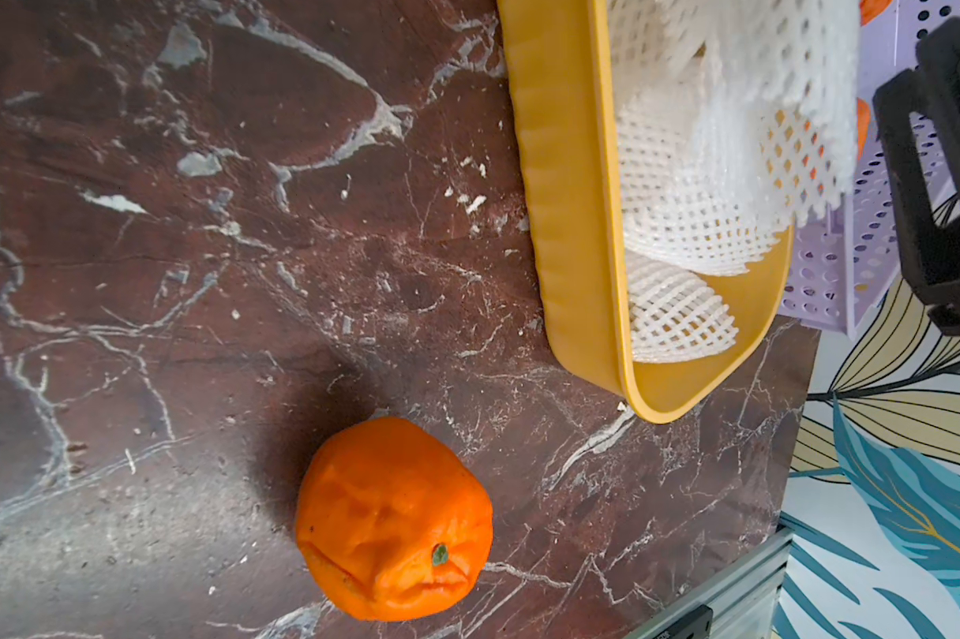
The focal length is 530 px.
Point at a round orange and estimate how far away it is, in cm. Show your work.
Pixel: (395, 510)
Edge pixels: (321, 447), (458, 601)
Span in the image = √((458 − 321)² + (601 − 447)²) = 206 px
Actual span ≈ 7.6 cm
Distance from the camera = focal length × actual span ÷ span in the image = 530 × 7.6 ÷ 206 = 19.6 cm
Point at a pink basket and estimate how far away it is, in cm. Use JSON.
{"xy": [842, 270], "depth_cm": 34.8}
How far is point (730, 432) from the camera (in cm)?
48.5
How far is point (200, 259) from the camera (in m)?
0.18
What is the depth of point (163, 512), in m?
0.19
